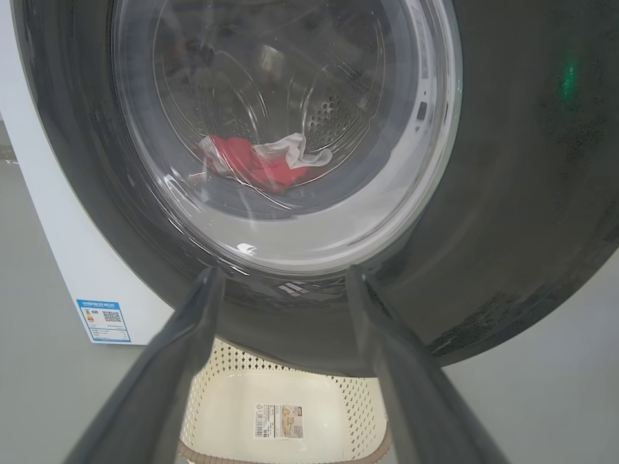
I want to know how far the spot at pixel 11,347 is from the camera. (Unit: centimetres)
roughly 47 cm
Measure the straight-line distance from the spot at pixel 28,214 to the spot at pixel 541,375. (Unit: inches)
roughly 50 in
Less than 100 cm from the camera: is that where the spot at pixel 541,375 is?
yes
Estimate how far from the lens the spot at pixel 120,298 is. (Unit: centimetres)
roughly 45 cm
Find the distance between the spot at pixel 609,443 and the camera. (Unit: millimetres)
roughly 605 mm
